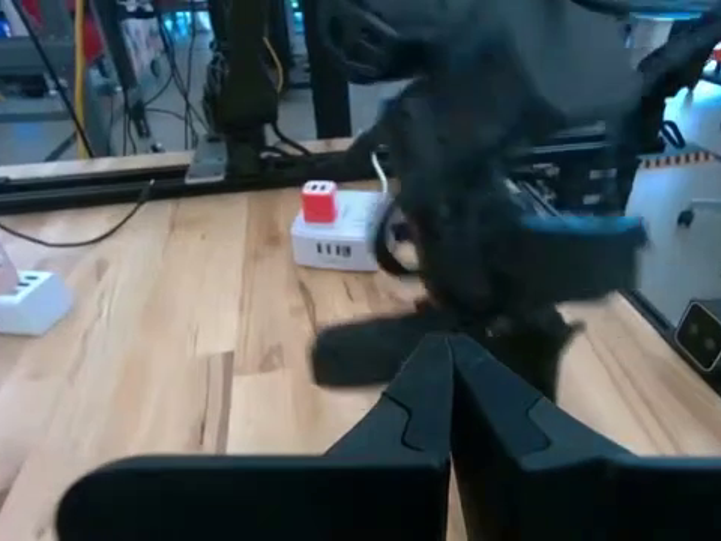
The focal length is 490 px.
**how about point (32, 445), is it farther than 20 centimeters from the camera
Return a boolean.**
True

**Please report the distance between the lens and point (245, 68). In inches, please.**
Roughly 22.7 inches

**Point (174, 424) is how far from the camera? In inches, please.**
Roughly 14.5 inches

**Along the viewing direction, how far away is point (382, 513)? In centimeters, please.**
Roughly 3.5 centimeters

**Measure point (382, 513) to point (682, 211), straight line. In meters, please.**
Roughly 2.424 meters

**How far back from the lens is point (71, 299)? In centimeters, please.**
Roughly 48.7 centimeters

